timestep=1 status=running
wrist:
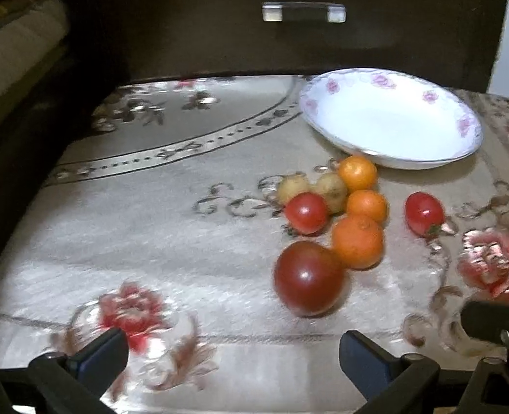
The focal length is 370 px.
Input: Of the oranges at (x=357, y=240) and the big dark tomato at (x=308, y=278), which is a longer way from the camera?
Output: The oranges.
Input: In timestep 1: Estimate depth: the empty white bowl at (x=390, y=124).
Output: Around 35.2 centimeters.
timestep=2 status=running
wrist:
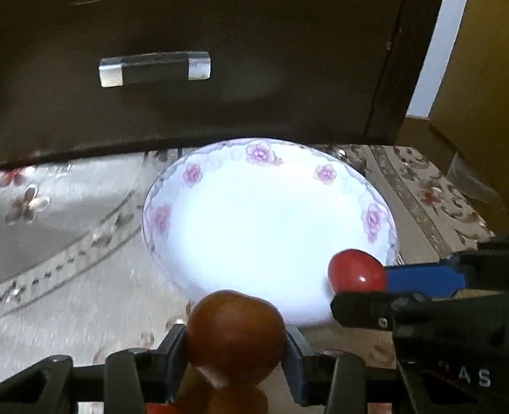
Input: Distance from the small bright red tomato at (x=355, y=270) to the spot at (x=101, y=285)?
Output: Around 16.8 centimeters.
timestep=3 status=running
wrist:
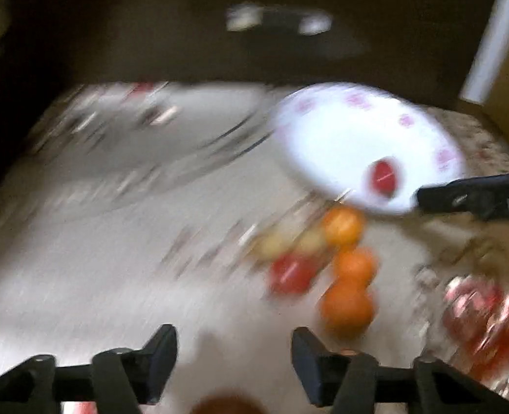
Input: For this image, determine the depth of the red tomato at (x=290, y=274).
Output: Around 22.2 centimeters.
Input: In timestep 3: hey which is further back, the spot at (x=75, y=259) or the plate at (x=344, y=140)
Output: The plate at (x=344, y=140).
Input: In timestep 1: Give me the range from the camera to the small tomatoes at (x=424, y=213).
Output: Around 24.2 centimeters.
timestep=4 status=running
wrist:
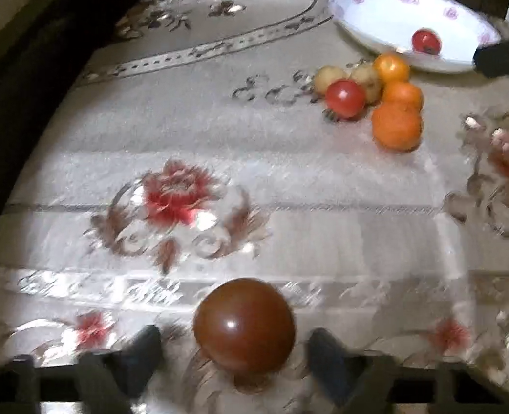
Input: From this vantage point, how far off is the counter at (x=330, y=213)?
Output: Around 20.6 centimeters.
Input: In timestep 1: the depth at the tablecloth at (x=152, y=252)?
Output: Around 24.6 centimeters.
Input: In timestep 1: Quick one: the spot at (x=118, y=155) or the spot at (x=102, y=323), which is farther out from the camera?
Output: The spot at (x=118, y=155).
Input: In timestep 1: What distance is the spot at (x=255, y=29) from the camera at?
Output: Around 40.0 centimeters.
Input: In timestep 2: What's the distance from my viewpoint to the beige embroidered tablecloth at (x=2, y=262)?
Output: Around 23.0 centimeters.
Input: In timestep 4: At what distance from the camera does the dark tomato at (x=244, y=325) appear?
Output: Around 12.2 centimeters.
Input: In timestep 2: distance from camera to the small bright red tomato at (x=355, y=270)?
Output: Around 17.8 centimeters.
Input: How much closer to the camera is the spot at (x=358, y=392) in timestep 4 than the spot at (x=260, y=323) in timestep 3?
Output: 14.5 centimeters.
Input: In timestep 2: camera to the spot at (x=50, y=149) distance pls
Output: Around 30.6 centimeters.
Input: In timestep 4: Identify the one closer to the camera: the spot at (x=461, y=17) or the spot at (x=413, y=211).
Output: The spot at (x=413, y=211).
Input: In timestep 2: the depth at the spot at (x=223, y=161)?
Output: Around 31.1 centimeters.
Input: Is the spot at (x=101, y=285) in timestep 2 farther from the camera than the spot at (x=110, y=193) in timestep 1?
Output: No.
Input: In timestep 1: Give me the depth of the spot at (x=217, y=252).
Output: Around 24.6 centimeters.
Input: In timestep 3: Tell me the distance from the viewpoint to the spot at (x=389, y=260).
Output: Around 26.5 centimeters.
